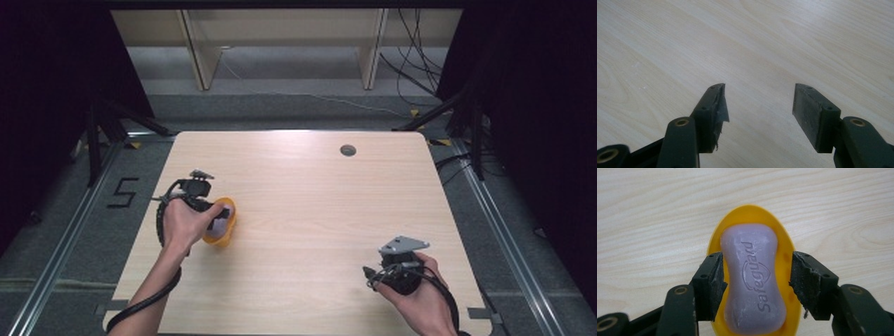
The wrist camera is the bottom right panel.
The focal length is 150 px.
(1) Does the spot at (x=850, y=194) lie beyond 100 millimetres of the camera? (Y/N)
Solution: Y
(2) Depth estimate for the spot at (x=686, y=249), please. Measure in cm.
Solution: 17.2 centimetres
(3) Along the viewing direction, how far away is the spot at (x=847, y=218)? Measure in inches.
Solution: 7.8 inches
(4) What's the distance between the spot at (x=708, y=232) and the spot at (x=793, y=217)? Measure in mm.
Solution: 106 millimetres
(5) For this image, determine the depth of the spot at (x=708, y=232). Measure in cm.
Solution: 17.7 centimetres
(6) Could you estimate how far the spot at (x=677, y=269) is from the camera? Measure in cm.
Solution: 16.7 centimetres
